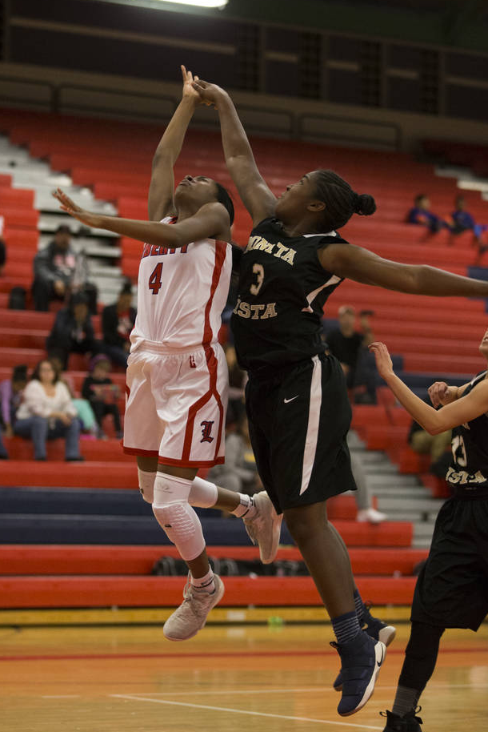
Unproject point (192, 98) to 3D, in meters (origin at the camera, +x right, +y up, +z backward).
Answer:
(-0.24, 1.26, -5.65)

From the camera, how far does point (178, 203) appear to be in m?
5.44

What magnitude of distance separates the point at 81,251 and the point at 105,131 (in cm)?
558

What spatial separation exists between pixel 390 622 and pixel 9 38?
1270 centimetres

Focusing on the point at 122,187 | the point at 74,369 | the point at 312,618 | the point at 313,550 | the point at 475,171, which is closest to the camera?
the point at 313,550

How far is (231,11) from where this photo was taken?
2094 cm

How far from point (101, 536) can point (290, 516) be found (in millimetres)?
6800

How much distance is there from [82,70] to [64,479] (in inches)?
409

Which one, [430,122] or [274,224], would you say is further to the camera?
[430,122]

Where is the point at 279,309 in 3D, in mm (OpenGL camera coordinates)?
(143, 227, -4831)

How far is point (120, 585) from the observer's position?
34.9 feet

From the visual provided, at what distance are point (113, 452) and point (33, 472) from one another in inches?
41.6

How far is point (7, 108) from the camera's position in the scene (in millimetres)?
19116

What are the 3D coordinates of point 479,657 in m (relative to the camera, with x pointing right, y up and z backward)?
(1.79, -2.22, -9.20)

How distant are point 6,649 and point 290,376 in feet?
16.2

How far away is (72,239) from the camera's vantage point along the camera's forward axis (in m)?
16.7

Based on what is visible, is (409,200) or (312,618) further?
(409,200)

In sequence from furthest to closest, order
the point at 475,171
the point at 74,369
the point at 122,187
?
1. the point at 475,171
2. the point at 122,187
3. the point at 74,369

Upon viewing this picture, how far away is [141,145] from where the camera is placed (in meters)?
19.2

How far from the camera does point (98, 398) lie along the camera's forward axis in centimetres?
1289

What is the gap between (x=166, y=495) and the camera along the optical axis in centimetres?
529

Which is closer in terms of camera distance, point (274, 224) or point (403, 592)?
point (274, 224)

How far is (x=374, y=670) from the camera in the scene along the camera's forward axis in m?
4.74
